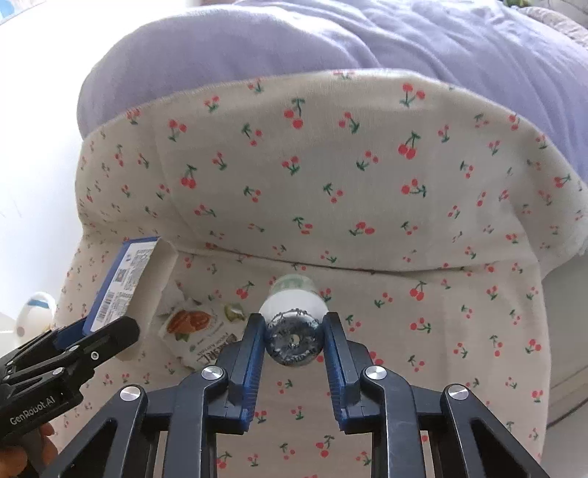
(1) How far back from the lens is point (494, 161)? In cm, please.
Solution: 14.9
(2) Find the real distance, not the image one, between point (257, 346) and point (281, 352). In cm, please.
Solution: 1.5
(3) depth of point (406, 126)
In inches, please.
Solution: 5.4
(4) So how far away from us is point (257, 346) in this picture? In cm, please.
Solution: 9.1
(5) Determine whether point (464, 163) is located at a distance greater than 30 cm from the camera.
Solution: no
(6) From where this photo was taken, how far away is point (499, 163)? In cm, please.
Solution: 14.9
